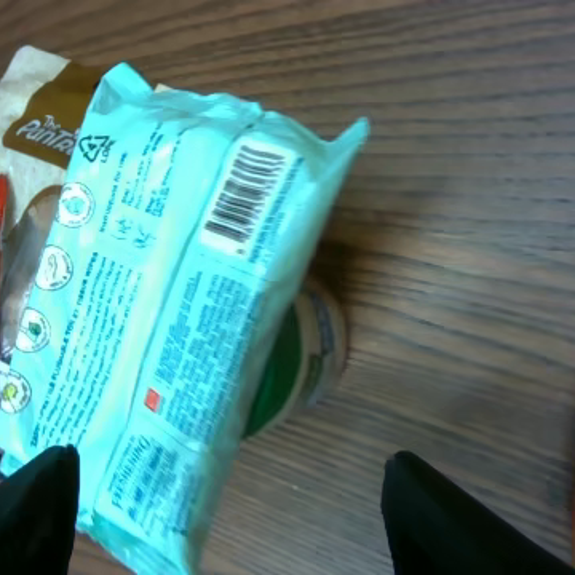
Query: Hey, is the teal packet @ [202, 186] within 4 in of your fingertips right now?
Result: Yes.
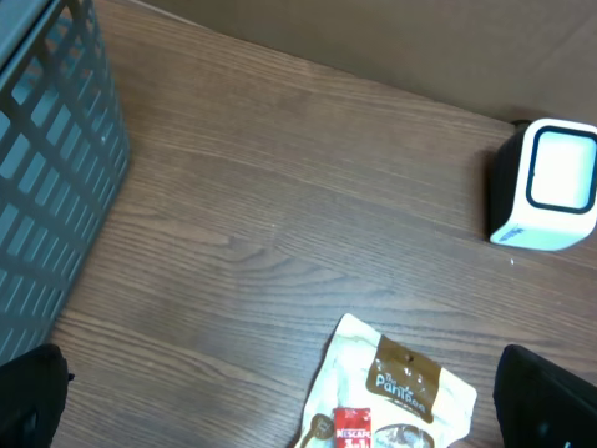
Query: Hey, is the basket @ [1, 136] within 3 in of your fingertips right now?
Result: No.
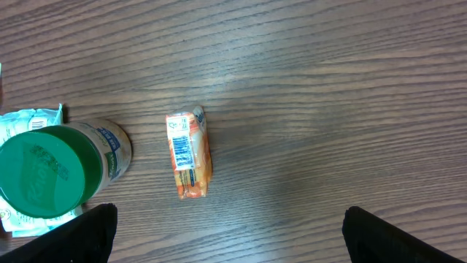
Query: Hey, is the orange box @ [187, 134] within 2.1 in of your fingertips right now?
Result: No.
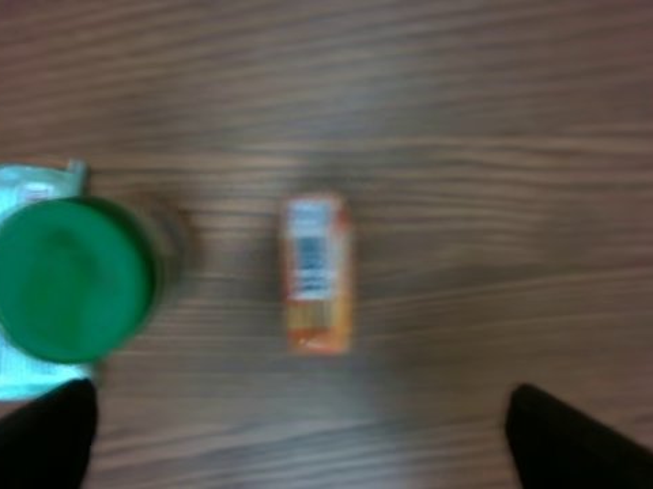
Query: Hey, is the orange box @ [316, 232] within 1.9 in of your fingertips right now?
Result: No.
